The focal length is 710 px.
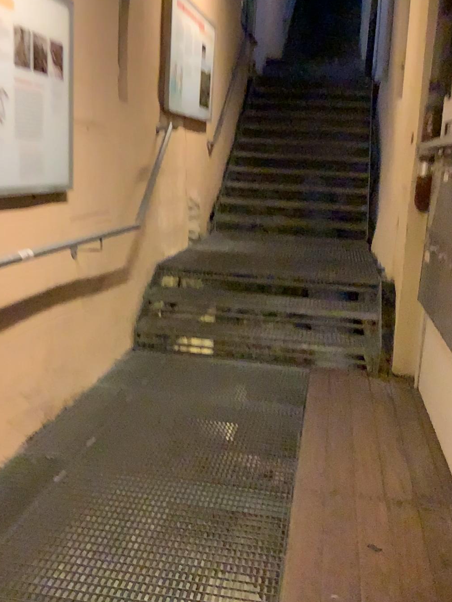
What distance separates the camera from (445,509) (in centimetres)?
277

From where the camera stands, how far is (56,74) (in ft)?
10.9

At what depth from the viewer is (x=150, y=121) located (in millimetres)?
4869

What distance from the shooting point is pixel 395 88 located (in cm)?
434

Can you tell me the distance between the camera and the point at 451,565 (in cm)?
238

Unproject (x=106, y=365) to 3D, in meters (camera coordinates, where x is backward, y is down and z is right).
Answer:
(-4.26, 0.39, -0.72)

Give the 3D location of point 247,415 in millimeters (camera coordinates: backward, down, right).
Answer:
(-3688, 597, 112)

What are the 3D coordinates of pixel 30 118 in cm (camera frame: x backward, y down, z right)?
(-306, -80, -85)

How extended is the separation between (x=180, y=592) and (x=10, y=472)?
1.03 m

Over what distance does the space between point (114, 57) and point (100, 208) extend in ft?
3.12

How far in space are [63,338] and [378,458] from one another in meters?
1.66

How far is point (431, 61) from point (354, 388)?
6.41 feet

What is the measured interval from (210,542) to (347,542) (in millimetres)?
483

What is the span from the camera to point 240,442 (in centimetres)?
334

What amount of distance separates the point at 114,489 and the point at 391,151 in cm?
271

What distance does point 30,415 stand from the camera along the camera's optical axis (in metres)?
3.24

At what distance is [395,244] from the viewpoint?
175 inches

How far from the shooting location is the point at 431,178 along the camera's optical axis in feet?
13.4
